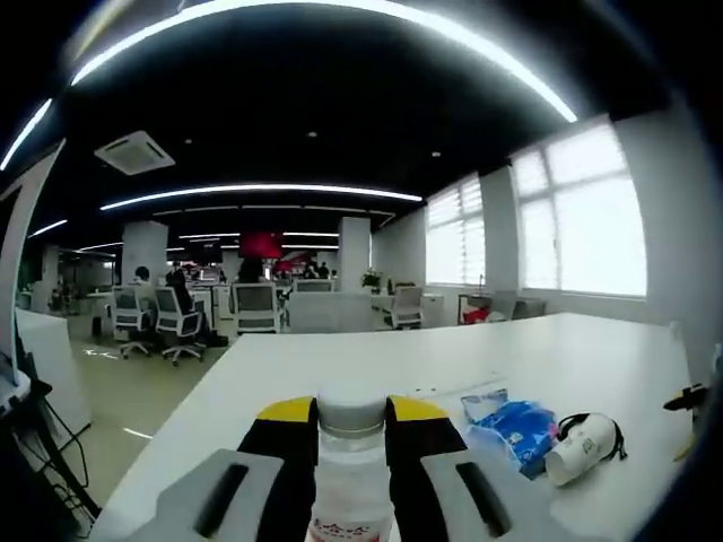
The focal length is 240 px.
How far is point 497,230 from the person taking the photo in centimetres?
281.5

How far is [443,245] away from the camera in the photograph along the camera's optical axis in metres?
4.234

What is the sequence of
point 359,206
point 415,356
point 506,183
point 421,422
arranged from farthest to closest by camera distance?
point 359,206 → point 506,183 → point 415,356 → point 421,422

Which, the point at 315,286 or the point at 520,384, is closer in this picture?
the point at 520,384

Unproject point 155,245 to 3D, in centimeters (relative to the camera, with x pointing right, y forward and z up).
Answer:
(-409.9, 352.0, 84.7)

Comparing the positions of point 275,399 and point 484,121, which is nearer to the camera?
point 275,399

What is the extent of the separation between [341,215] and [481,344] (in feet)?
16.764

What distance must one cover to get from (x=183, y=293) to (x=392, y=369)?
2.920 meters

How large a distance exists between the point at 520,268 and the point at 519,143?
1.660 metres

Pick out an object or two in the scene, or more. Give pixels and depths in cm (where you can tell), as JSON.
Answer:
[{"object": "water bottle", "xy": [351, 473]}, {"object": "round white table", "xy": [541, 363], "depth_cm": 53.6}]

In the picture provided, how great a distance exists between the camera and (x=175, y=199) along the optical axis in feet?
11.770

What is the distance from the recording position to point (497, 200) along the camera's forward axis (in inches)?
108.21

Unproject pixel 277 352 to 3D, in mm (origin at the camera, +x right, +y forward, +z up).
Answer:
(-263, 740, -216)

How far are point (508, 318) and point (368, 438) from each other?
7.947ft

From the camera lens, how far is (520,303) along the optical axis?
2.040 meters

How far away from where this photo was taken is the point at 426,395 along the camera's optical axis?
0.453 m

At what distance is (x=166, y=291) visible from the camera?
220.3 centimetres

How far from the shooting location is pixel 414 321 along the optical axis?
3.244m
